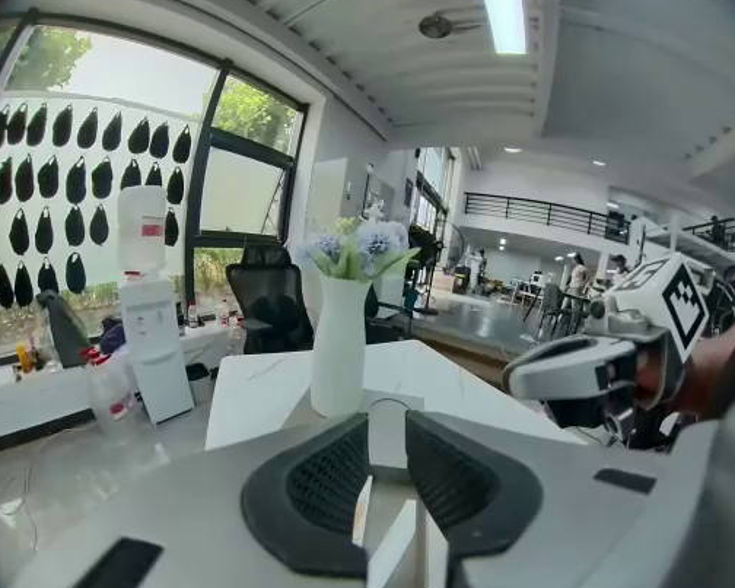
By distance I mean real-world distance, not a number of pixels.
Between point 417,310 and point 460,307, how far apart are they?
1.19m

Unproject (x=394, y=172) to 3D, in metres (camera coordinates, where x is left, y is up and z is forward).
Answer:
(-0.395, 1.898, 3.204)

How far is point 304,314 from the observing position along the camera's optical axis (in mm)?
1491

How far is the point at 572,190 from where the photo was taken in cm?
397.0

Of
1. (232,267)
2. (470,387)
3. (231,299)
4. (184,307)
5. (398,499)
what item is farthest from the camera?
(231,299)

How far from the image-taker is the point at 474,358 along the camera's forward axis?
2257mm

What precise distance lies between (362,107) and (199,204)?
80.64 inches

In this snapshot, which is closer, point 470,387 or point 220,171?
point 470,387

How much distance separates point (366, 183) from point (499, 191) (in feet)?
16.40

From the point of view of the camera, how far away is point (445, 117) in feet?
7.41

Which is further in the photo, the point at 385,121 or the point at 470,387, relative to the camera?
the point at 385,121

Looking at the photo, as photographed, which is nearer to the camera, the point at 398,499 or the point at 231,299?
the point at 398,499

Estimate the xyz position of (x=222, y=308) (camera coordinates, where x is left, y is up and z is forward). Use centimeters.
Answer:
(119.8, -10.5, 165.4)

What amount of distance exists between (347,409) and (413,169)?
424.6cm

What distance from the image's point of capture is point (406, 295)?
11.200 feet

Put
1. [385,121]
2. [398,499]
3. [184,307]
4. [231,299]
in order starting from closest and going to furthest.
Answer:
[398,499], [184,307], [231,299], [385,121]

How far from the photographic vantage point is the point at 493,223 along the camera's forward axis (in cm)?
527.0

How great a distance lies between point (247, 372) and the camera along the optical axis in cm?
51.0

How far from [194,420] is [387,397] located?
4.728ft

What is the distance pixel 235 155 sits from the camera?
1626mm

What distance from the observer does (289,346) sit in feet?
4.63

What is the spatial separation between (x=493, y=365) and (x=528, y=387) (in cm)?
243.3

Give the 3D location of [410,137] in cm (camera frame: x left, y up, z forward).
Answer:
(-54.6, 213.5, 263.3)
